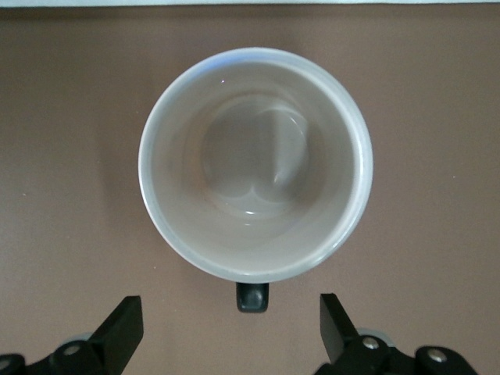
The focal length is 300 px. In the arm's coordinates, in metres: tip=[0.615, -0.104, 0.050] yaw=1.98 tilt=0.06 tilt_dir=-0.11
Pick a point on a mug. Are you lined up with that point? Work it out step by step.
Mug: pixel (255, 159)
Where the gripper would land: (232, 298)
Offset right in the image: about 0.014 m
Offset up in the image: about 0.072 m
Image right, in the arm's axes = (cos(yaw), sin(yaw)) = (cos(1.98), sin(1.98)) = (-0.398, 0.917)
Image up, in the arm's axes = (-sin(yaw), cos(yaw)) = (-0.917, -0.398)
Move = offset right * image right + offset up * image up = 0.014 * (-0.398, 0.917) + 0.072 * (-0.917, -0.398) = (-0.072, -0.016) m
Goal = tip + move = (0.615, -0.104) + (-0.072, -0.016) = (0.543, -0.120) m
Distance to move = sqrt((-0.072)^2 + (-0.016)^2) = 0.074 m
Lined up (within 0.02 m)? 0.074 >= 0.02, so no
